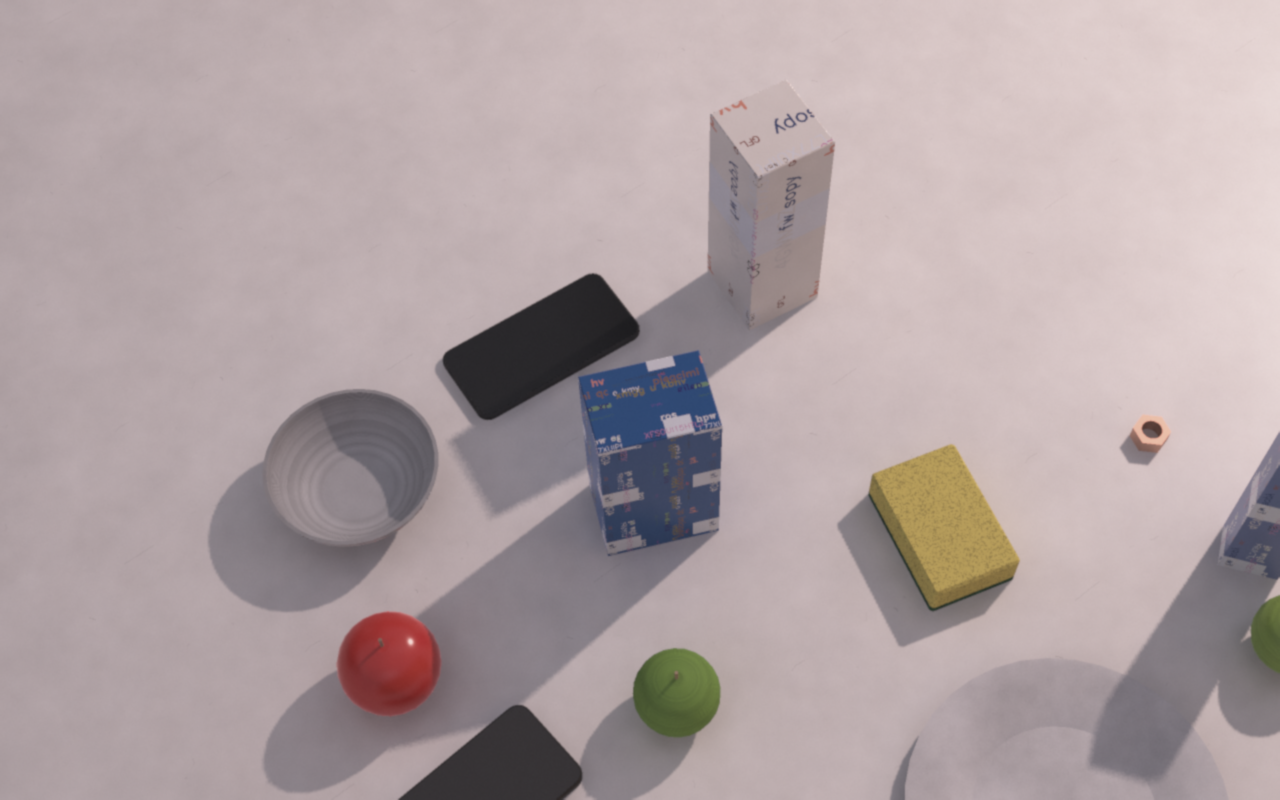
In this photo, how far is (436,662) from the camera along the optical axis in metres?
1.274

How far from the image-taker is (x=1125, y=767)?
1264 mm

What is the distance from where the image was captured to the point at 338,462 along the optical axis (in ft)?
4.607

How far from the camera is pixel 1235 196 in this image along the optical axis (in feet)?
4.983

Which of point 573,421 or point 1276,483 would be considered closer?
point 1276,483

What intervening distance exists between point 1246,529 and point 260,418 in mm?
768

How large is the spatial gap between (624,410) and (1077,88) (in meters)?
0.605

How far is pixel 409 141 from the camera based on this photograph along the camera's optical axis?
1570 mm

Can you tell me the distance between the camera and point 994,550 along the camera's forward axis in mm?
1320

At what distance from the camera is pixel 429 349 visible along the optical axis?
1460 millimetres

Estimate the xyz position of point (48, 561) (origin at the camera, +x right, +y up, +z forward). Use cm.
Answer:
(-45.9, -12.5, 137.1)

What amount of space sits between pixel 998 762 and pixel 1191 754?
0.136 m

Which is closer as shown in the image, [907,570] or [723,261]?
[907,570]

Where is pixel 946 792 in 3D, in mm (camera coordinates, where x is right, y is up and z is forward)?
(217, -278, 1252)

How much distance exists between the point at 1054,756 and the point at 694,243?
52.1cm

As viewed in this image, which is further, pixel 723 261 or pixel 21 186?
pixel 21 186

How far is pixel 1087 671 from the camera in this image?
129.1 centimetres
